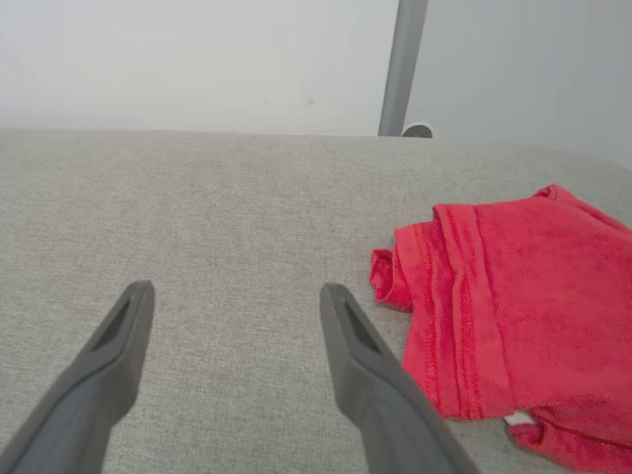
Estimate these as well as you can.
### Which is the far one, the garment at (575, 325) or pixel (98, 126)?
Out of the garment at (575, 325) and pixel (98, 126), the one further from the camera is pixel (98, 126).

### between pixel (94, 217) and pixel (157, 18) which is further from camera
Between pixel (157, 18) and pixel (94, 217), the one that lies farther from the camera is pixel (157, 18).

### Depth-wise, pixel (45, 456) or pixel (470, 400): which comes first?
From the camera's viewpoint, the closer of pixel (45, 456) and pixel (470, 400) is pixel (45, 456).

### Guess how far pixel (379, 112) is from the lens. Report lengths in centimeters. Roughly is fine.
Along the camera's viewing axis, pixel (379, 112) is 65 cm out.

